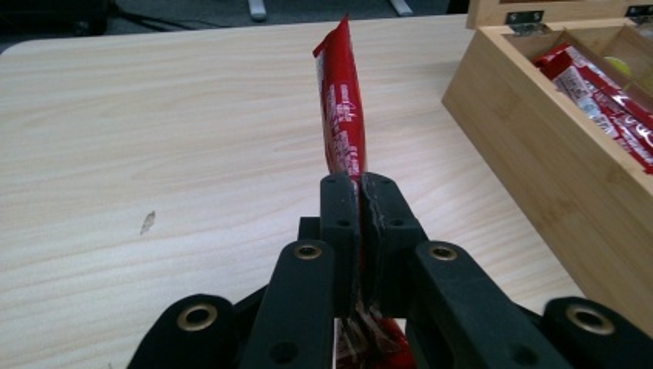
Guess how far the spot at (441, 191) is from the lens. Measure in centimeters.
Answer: 25.2 centimetres
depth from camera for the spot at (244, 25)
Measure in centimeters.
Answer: 154.4 centimetres
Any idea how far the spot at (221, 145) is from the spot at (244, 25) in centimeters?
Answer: 150.4 centimetres
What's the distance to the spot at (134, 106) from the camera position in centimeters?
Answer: 26.8 centimetres
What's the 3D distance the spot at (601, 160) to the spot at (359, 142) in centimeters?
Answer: 15.9 centimetres
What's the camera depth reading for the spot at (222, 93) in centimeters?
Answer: 28.9 centimetres
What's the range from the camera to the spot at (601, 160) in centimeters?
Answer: 19.0 centimetres
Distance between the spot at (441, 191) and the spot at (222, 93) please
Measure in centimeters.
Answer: 19.9 centimetres
